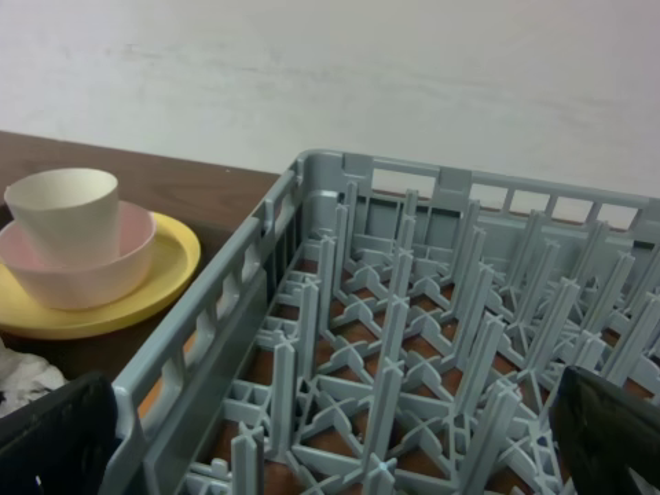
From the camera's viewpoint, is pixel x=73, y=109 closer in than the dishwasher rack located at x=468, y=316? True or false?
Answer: false
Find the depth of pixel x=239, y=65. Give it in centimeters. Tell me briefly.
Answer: The depth at pixel x=239, y=65 is 56.8 centimeters.
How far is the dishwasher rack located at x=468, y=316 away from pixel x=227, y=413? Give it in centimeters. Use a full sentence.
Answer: Taking depth into account, the dishwasher rack located at x=468, y=316 and pixel x=227, y=413 are 17.4 centimeters apart.
